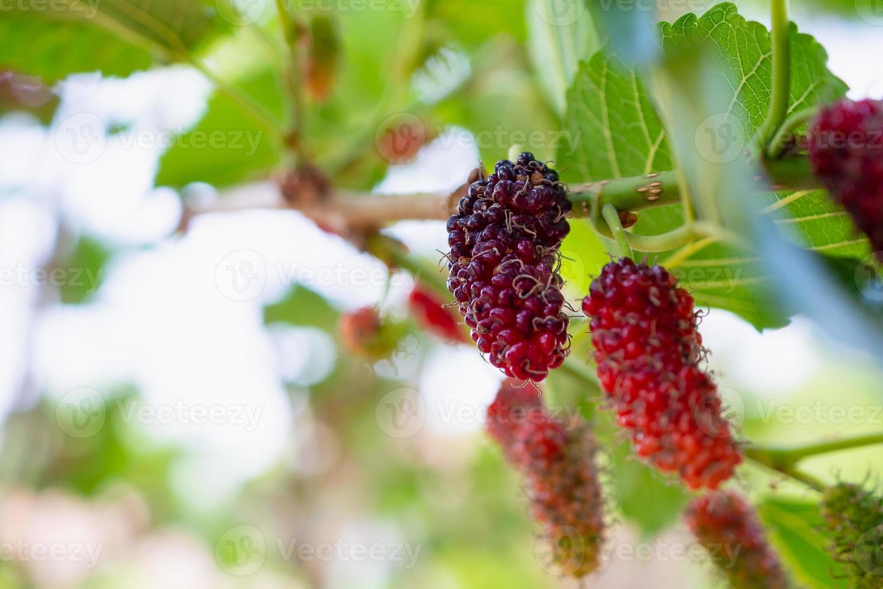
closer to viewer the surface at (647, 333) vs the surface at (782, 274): The surface at (782, 274)
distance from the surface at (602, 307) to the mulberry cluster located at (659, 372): 0.011 m
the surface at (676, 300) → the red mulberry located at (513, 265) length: 0.021 m
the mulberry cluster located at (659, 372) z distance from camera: 0.117 m
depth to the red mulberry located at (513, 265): 0.122 m
